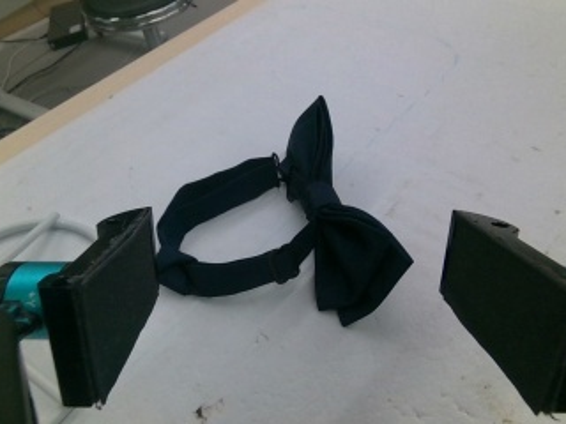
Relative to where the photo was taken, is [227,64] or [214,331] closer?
[214,331]

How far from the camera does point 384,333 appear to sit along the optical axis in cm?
17.1

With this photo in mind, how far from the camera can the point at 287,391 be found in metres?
0.160

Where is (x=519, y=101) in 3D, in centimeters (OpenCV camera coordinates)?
(14.9, -7.0, 24.9)

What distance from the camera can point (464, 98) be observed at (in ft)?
0.846

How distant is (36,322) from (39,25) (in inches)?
99.54

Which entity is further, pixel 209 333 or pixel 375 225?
pixel 209 333

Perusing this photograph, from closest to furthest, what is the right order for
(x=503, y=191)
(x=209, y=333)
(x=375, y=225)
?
(x=375, y=225)
(x=209, y=333)
(x=503, y=191)

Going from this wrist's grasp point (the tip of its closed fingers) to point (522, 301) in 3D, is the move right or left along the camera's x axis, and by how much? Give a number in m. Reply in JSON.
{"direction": "right", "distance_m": 0.041}

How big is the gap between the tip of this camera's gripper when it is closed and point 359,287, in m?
0.062

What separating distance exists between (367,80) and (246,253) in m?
0.163

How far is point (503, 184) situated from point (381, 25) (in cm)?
18.5

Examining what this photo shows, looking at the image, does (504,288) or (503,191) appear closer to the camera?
(504,288)

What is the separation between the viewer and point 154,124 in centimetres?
28.2

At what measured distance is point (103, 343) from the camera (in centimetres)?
6.9

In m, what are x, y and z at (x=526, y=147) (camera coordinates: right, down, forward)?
(0.139, -0.037, 0.226)

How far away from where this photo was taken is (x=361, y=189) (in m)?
0.221

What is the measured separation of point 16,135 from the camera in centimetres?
33.1

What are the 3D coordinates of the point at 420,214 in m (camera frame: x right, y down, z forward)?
(0.072, 0.001, 0.207)

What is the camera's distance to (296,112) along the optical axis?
10.63 inches

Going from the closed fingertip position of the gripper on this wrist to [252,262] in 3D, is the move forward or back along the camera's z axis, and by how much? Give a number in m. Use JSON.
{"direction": "forward", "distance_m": 0.062}

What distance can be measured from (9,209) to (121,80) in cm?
17.2

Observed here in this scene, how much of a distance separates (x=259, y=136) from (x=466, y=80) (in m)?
0.147

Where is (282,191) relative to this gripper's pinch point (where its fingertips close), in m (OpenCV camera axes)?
(-0.004, -0.019, 0.114)

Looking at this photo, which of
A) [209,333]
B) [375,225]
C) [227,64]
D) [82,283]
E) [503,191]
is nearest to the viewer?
[82,283]

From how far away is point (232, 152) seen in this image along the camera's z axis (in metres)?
0.253

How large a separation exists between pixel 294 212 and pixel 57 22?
224.2 cm
